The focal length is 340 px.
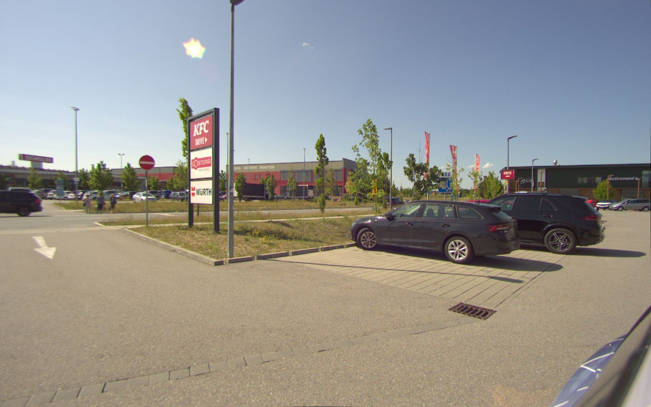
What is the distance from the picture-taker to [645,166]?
247 ft

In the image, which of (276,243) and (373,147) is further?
(373,147)

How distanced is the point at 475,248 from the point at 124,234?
37.1 ft

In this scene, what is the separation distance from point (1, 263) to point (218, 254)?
4310 millimetres

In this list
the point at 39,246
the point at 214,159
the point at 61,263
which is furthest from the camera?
the point at 214,159

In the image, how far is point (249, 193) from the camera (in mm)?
59885

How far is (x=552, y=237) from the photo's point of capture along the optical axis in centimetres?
1008

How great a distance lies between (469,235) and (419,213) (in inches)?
55.8

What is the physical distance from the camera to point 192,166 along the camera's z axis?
44.7 feet

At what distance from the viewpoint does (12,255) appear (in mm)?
7742

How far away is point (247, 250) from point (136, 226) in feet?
30.3

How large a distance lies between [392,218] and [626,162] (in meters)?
93.8

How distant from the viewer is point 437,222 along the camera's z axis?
838 cm

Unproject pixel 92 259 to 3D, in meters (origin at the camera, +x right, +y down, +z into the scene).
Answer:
(-5.10, 1.28, 7.50)

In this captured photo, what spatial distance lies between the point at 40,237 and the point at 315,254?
910 centimetres

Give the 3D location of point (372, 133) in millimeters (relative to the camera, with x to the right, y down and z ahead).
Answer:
(2791, -3503, 18493)

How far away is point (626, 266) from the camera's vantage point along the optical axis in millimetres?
7857

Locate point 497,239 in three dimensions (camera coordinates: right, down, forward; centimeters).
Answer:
(393, 86, 750)

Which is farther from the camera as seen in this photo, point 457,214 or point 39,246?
point 39,246

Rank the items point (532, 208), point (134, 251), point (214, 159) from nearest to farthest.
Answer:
point (134, 251), point (532, 208), point (214, 159)

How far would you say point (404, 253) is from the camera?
9.25 m

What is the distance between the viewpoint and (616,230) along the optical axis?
17.5 m

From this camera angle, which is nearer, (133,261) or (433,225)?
(133,261)
